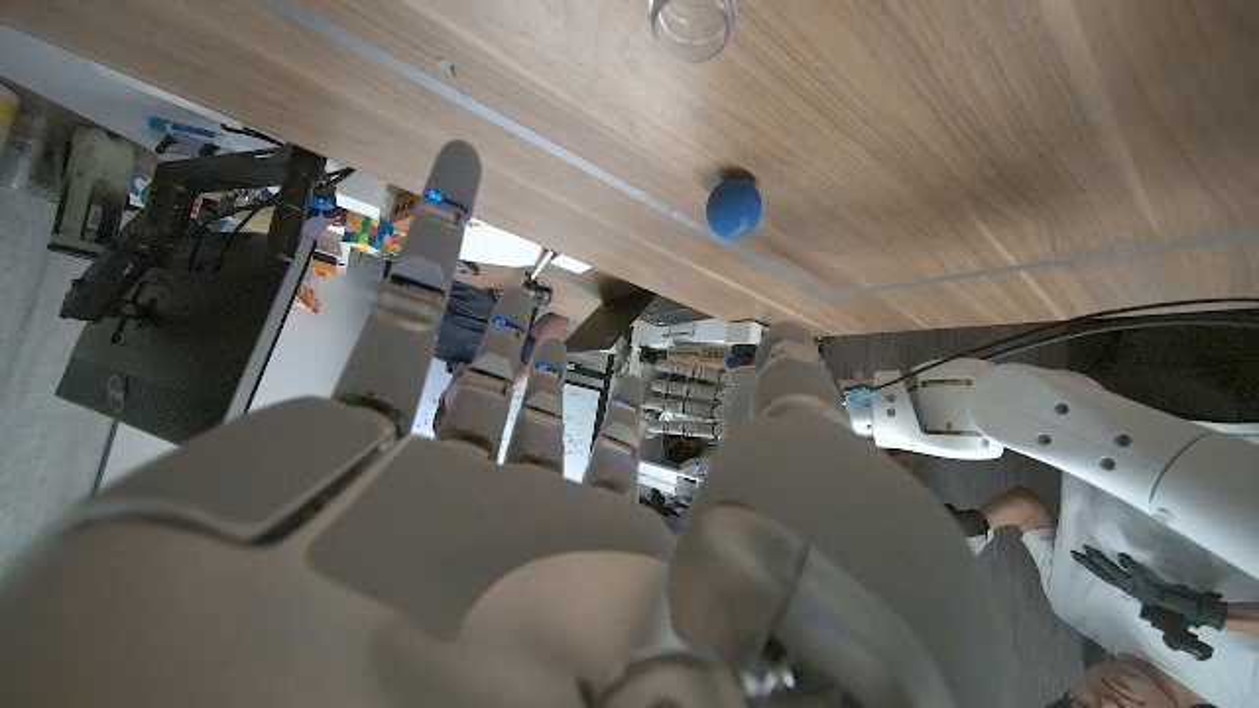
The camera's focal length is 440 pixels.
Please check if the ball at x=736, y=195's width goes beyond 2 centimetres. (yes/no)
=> Yes.
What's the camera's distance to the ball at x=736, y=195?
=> Roughly 0.431 metres.
